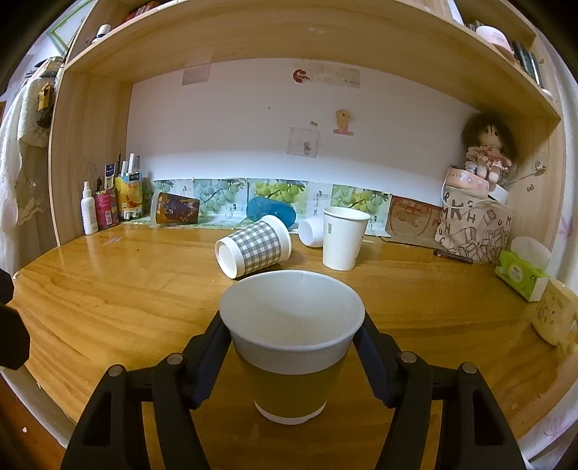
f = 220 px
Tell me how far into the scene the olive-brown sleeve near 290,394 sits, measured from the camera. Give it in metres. Depth: 0.091m.
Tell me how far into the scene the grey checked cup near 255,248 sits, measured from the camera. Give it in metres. Its depth is about 0.273m.
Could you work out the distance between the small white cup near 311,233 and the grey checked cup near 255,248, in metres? It's about 0.139m.
